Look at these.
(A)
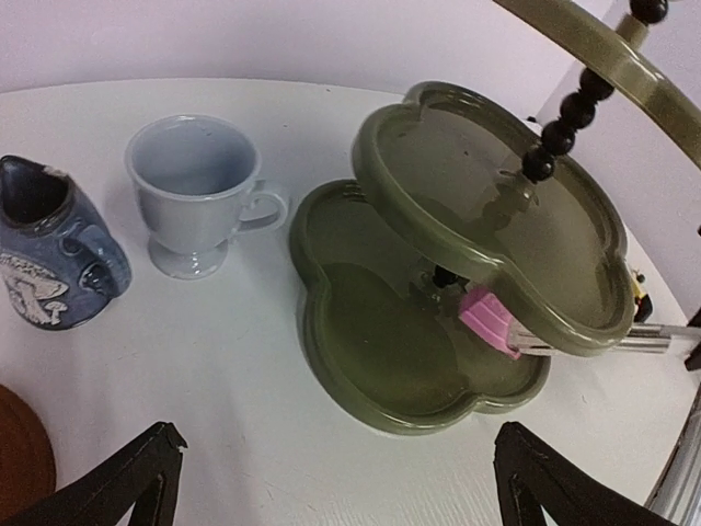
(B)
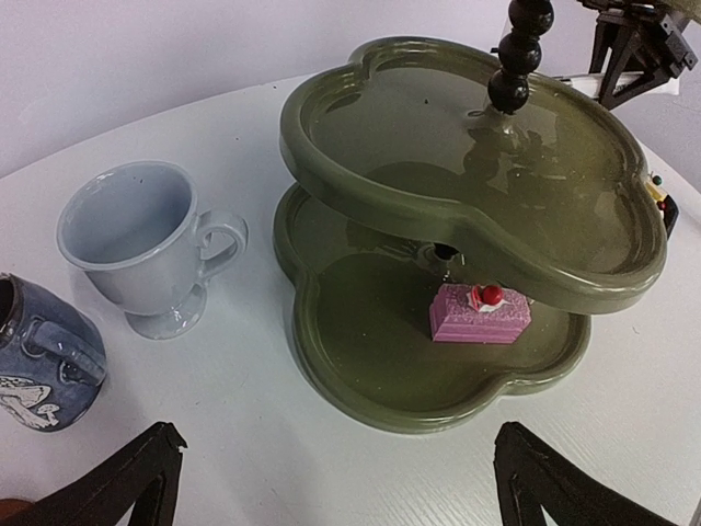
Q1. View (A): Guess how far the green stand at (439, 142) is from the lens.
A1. The scene depth at the green stand at (439, 142) is 9.7 in.

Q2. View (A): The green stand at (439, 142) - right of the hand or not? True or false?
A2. true

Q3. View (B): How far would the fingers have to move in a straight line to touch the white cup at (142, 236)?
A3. The gap from the gripper tips to the white cup at (142, 236) is around 8.1 in.

